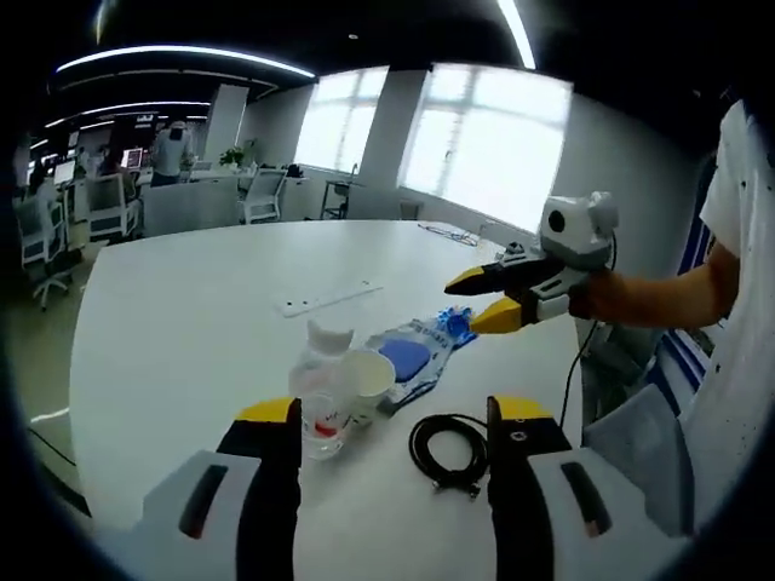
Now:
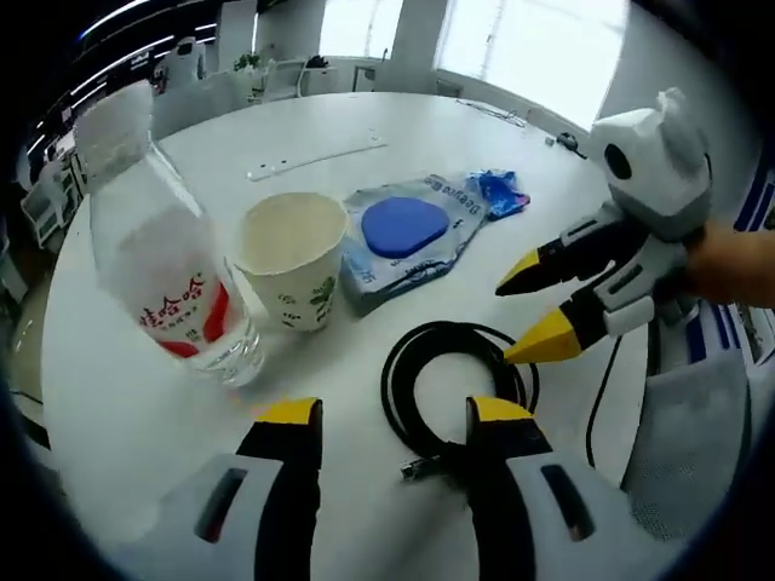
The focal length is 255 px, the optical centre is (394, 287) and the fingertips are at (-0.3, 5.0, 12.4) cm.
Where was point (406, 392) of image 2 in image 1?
[423, 447]
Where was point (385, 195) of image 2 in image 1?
[388, 338]
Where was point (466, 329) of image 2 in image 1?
[452, 417]
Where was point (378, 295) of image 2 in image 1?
[399, 404]
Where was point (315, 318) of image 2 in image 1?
[370, 418]
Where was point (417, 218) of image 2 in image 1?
[410, 354]
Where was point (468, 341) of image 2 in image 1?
[454, 425]
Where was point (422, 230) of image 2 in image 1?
[415, 362]
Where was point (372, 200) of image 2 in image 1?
[381, 342]
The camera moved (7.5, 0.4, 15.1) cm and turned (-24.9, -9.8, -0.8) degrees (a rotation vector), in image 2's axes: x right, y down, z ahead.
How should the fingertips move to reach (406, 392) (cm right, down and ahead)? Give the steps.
In image 1: (423, 447)
Lens distortion: too large to triangulate
Estimated depth: about 15.6 cm
Right of the camera: about 0.8 cm
Down from the camera: about 6.8 cm
Offset = (right, down, depth) - fingertips = (0.8, 6.8, 15.6) - (-0.3, 5.0, 12.4) = (1.1, 1.8, 3.2) cm
Would the fingertips close on that exact spot? no
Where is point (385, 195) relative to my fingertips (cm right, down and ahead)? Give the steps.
In image 1: (388, 338)
Lens distortion: small
Corrected for the turn = (388, 338) rotated by (24.9, 9.8, 0.8) degrees = (433, 225)
Disparity in x = 433 - 385 = 48 px
Pixels from centre = 433 - 394 = 39 px
Depth = (focal length * move right - pixels from centre * move ahead) / disparity = (255 * 7.5 - 39 * 15.1) / 48 = (1912.5 - 588.9) / 48 = 1323.6 / 48 = 27.6 cm
Right of the camera: about -1.0 cm
Down from the camera: about -10.4 cm
Offset = (right, down, depth) - fingertips = (-1.0, -10.4, 27.6) - (-0.3, 5.0, 12.4) = (-0.7, -15.4, 15.2) cm
Would the fingertips close on that exact spot? no
